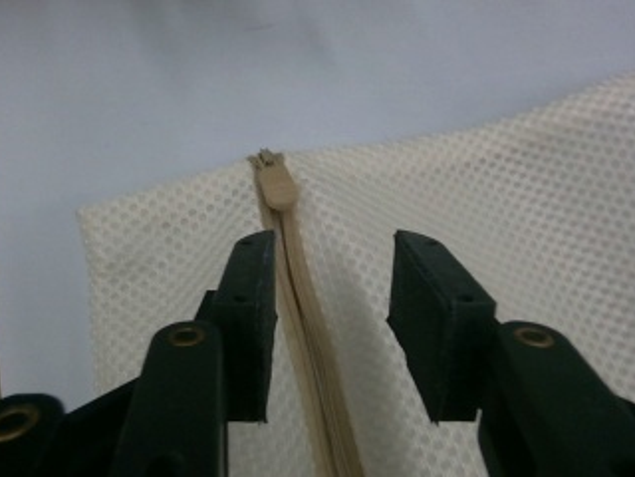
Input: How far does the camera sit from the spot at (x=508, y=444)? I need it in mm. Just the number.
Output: 65
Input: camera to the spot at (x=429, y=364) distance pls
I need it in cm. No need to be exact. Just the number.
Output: 8
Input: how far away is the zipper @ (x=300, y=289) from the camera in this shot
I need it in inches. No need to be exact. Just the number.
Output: 6
